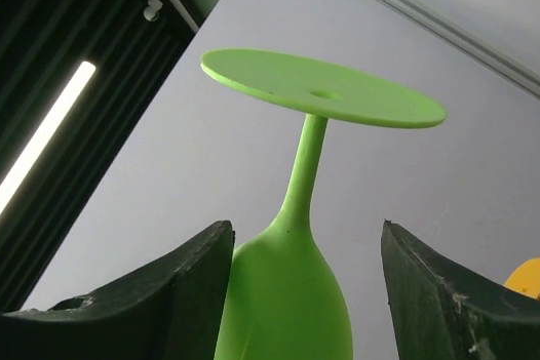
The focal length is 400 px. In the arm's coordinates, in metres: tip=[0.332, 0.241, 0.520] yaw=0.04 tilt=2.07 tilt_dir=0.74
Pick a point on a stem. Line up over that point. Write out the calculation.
Stem: at (296, 207)
Where the gripper would land: (306, 230)
Error right in the picture: about 0.005 m (measured parallel to the ground, though from here the point appears left of the landing spot)
Error up in the picture: about -0.007 m (measured parallel to the ground, though from here the point appears above the landing spot)
Picture right, in the arm's axes = (cos(yaw), sin(yaw)) = (cos(0.04), sin(0.04)) = (0.999, 0.040)
Picture up, in the arm's axes = (-sin(yaw), cos(yaw)) = (-0.040, 0.999)
Move = error right * picture right + error up * picture up = 0.005 * (0.999, 0.040) + (-0.007) * (-0.040, 0.999) = (0.005, -0.007) m
New position = tip + move = (0.332, 0.241) + (0.005, -0.007) = (0.337, 0.234) m
Length of the move = sqrt(0.005^2 + (-0.007)^2) = 0.009 m
Lined up already (within 0.02 m)? 0.009 < 0.02, so yes
